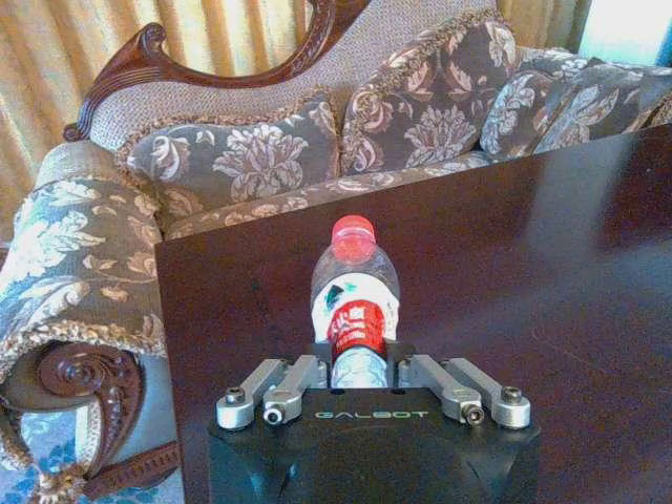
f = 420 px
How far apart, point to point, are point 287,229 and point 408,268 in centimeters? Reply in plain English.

As the crow flies, point 287,229 to point 408,268 is 13 cm.

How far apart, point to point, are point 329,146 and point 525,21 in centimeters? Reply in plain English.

As the crow flies, point 329,146 to point 525,21 is 183 cm.

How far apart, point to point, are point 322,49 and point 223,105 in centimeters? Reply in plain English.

As the crow flies, point 322,49 to point 223,105 is 43 cm.

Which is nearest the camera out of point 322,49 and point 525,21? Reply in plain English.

Checking point 322,49 against point 525,21, the one with less depth is point 322,49.

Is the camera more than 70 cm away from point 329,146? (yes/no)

yes

